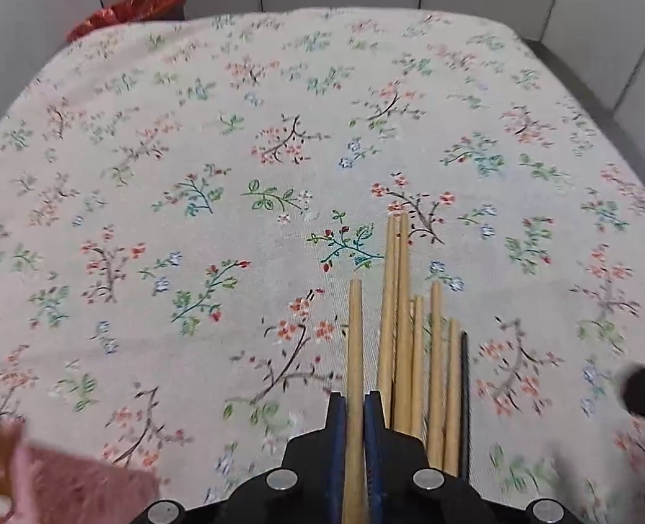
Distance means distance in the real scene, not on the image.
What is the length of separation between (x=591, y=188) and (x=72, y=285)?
0.379 metres

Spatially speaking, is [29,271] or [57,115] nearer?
[29,271]

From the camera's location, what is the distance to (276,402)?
0.565 ft

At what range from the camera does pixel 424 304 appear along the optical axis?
19.6 centimetres

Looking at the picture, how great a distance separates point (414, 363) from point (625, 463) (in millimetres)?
137

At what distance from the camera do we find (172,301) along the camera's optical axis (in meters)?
0.204

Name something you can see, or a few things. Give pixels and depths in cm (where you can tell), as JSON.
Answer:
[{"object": "flowered tablecloth", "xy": [213, 162], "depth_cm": 25.8}, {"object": "red bin", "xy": [132, 10]}]

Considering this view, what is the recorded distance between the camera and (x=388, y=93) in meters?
0.295

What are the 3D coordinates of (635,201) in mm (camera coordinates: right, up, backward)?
(251, 60, -232)

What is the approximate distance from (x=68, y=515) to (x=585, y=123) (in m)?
0.439

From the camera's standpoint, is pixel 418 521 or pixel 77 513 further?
pixel 77 513

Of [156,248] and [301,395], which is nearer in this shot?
[301,395]

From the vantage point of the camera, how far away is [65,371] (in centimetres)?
18.3

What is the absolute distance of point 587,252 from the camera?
209 millimetres

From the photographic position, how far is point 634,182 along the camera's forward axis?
0.244 metres

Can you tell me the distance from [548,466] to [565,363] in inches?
2.28

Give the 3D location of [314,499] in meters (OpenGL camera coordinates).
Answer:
(-0.003, -0.051, -0.072)

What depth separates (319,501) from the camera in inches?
2.80
